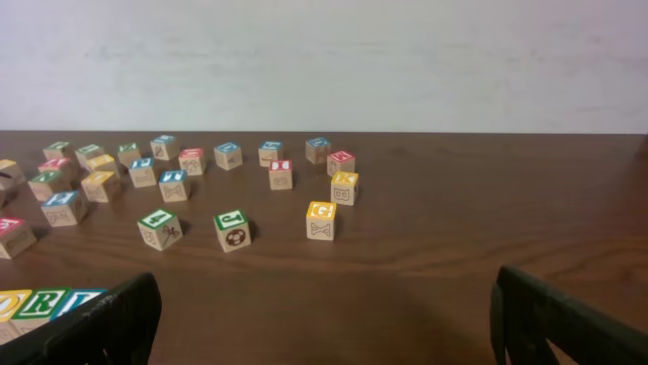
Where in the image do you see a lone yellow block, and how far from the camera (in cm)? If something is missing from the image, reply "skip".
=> column 321, row 220, 34.8 cm
